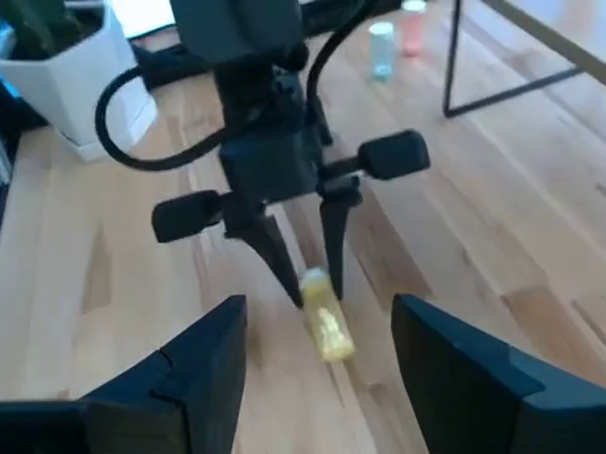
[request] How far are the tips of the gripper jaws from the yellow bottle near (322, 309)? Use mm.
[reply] The gap is 212 millimeters.
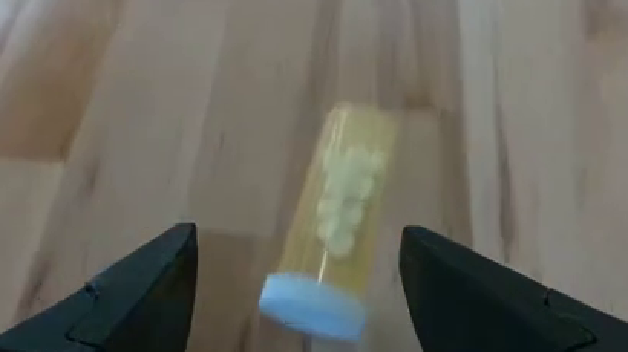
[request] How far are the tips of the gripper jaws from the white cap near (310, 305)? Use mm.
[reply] The gap is 18 millimeters.
